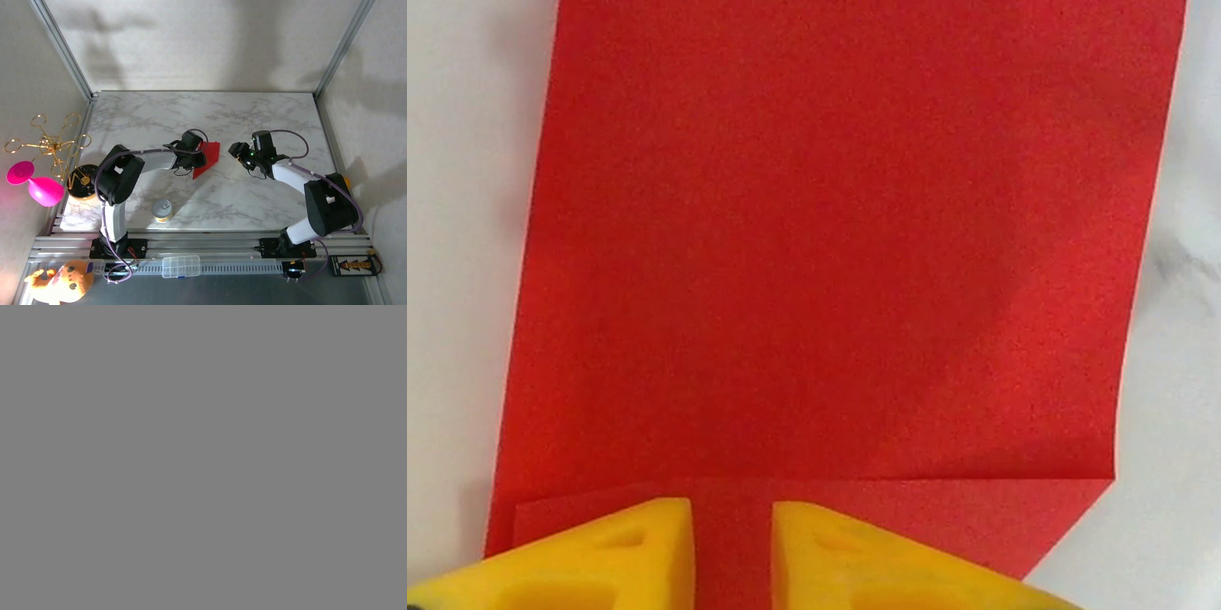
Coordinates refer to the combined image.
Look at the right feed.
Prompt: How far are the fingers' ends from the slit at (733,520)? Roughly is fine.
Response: I estimate 2 millimeters.

